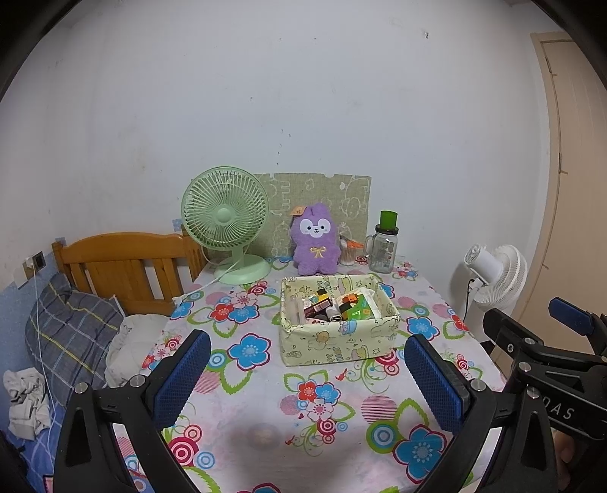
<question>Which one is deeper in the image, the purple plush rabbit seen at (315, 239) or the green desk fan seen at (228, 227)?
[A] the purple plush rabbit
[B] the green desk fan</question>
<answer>[A]</answer>
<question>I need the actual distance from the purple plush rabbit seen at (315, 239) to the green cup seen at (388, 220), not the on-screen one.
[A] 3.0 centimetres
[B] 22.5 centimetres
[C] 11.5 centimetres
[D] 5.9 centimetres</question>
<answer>[B]</answer>
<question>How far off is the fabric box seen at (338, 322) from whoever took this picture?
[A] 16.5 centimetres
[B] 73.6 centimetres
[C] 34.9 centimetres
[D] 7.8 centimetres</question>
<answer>[C]</answer>
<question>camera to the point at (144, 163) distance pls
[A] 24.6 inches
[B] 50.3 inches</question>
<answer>[A]</answer>
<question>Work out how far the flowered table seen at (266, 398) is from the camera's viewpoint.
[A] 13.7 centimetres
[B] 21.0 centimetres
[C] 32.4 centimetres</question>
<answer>[C]</answer>
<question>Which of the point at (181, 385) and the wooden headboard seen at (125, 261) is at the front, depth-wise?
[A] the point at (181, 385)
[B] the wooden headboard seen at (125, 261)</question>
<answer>[A]</answer>
